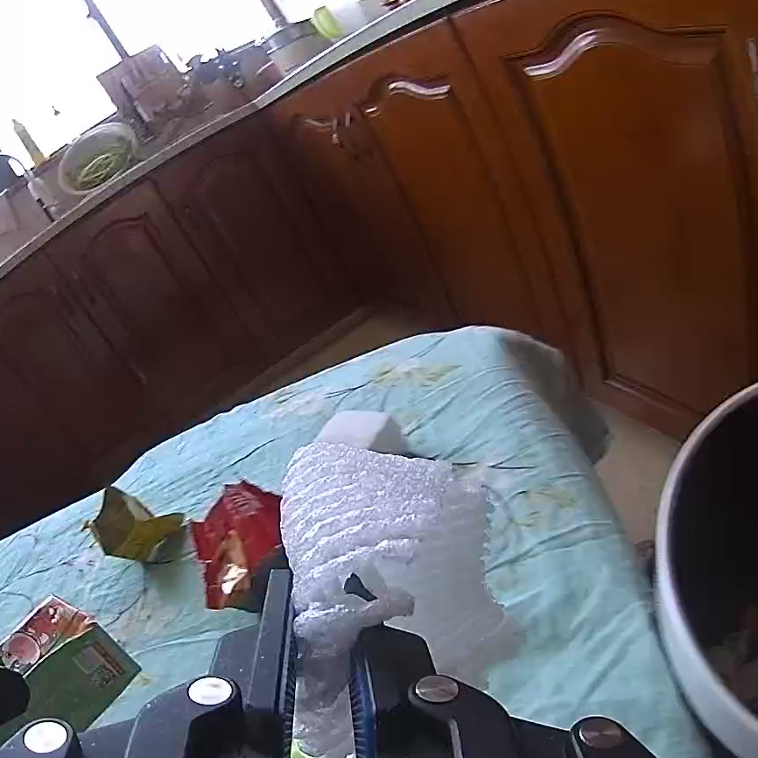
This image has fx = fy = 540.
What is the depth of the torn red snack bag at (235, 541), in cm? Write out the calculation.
True span ~ 7.1 cm
Edges: (234, 483), (237, 607)
Span in the image = sqrt((237 - 234)**2 + (607 - 483)**2) = 124 px
Distance from the camera = focal length * true span / span in the image = 540 * 7.1 / 124 = 30.9 cm
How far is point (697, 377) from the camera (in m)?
0.597
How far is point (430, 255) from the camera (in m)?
1.083
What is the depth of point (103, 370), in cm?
143.9
